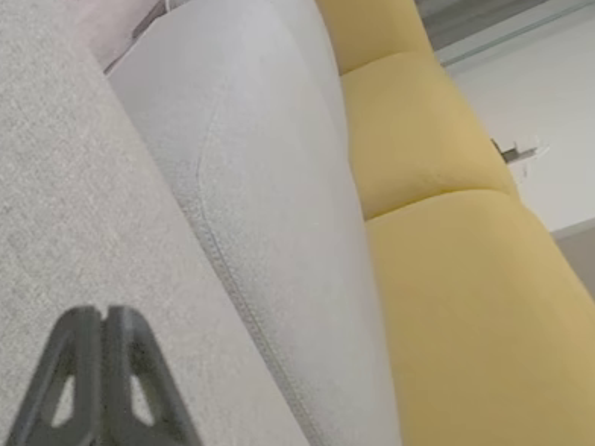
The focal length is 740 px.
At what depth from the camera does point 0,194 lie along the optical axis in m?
0.232

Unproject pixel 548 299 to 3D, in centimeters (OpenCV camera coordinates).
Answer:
(39.8, 12.9, 134.3)

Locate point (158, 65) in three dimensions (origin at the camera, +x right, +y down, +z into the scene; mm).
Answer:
(-185, -212, 996)

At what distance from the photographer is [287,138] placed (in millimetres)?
984

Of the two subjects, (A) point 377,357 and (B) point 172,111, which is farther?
(A) point 377,357

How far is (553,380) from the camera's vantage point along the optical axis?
1.145 m

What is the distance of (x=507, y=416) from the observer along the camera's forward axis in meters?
1.102

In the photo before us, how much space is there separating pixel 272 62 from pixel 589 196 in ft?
4.123

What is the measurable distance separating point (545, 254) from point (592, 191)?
2.442 ft

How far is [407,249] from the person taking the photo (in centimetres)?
162.6

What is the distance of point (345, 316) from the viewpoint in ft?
2.828

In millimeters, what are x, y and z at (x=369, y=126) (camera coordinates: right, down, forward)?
(194, -277, 2291)

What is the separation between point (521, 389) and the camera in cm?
114.6

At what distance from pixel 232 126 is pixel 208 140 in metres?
0.074

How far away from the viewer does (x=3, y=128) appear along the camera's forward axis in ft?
0.828

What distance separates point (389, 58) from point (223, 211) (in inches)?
91.54

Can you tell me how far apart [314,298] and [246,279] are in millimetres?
133

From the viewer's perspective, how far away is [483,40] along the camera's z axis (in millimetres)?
3690

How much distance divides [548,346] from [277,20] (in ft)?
2.468
